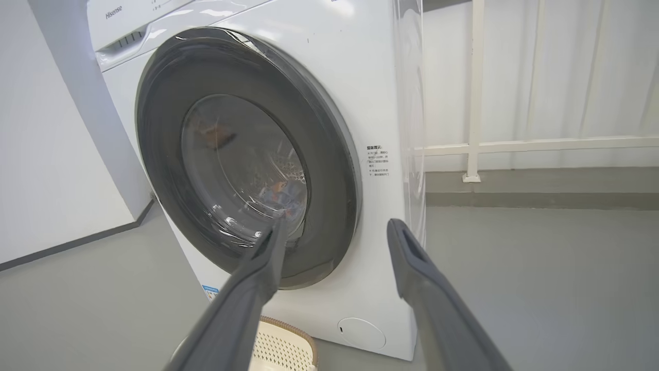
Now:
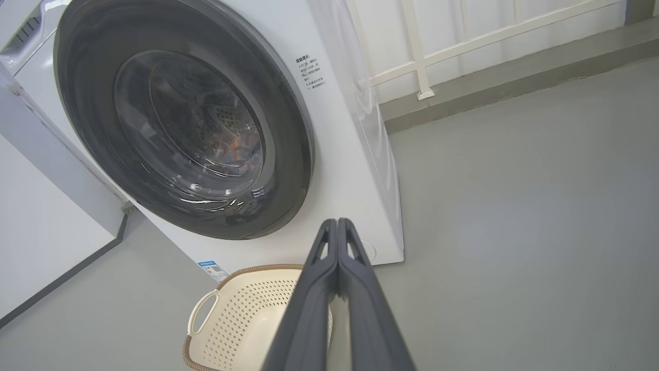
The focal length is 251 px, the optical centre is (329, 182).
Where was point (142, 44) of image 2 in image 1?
[230, 90]
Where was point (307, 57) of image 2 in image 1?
[378, 148]
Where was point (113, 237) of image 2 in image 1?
[133, 219]
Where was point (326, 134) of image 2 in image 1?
[374, 218]
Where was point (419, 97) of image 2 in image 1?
[464, 179]
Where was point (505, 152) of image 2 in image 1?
[545, 268]
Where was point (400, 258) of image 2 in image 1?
[409, 357]
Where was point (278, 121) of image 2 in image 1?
[332, 197]
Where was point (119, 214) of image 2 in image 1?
[146, 198]
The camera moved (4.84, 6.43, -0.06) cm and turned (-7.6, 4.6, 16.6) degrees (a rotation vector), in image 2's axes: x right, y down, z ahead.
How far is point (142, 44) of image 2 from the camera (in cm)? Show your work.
Match in image 1: (230, 90)
Lens distortion: too large to triangulate
Estimated depth: about 34.9 cm
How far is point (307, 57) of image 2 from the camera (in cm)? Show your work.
Match in image 1: (378, 148)
Lens distortion: small
Corrected for the turn = (378, 148) rotated by (7.6, -4.6, -16.6) degrees = (342, 104)
Disparity in y = 104 - 57 = 47 px
Pixels from centre = 104 - 182 = -78 px
Depth = (focal length * move down - pixels from centre * move ahead) / disparity = (251 * 6.43 - (-78) * (-0.06)) / 47 = (1613.93 - 4.68) / 47 = 1609.25 / 47 = 34.2 cm
